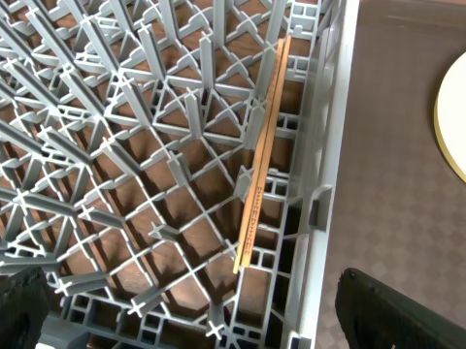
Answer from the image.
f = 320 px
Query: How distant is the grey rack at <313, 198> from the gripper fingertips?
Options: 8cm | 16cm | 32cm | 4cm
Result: 16cm
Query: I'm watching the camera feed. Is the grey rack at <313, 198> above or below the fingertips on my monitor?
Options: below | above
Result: above
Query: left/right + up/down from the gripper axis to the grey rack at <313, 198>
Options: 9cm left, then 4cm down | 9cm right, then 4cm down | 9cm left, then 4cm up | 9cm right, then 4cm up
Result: 9cm right, then 4cm down
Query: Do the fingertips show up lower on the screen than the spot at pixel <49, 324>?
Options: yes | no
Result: no
